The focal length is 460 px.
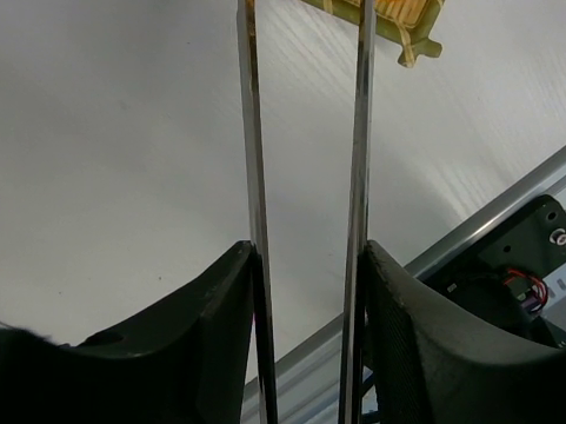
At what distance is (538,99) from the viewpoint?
29.0 centimetres

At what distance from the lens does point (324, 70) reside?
0.258 meters

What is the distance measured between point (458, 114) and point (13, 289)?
1.013 ft

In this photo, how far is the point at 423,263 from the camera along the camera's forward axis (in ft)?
1.145

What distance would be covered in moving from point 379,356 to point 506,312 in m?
0.254

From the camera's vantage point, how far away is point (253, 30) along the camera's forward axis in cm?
24.0

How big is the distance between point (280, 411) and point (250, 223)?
0.208 metres

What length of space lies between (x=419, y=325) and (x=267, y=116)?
205mm

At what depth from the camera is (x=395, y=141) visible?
0.290 m

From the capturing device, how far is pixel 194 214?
0.974 ft

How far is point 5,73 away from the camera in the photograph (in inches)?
9.23

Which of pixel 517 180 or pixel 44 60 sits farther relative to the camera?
pixel 517 180

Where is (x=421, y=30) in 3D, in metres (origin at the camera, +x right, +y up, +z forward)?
(0.072, 0.094, 0.230)

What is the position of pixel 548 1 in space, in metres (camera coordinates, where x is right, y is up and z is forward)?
(0.156, 0.123, 0.255)

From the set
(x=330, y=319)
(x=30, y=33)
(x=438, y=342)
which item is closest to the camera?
(x=438, y=342)

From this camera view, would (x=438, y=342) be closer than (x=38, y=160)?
Yes

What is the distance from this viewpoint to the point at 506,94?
28.4cm

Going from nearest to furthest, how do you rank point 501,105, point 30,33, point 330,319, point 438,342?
point 438,342
point 30,33
point 501,105
point 330,319

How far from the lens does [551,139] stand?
1.012 feet

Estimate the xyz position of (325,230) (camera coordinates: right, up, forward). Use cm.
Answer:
(3.0, -1.2, 31.9)

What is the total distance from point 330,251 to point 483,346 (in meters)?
0.264

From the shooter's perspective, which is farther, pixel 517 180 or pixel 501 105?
pixel 517 180

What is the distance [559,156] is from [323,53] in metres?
0.194
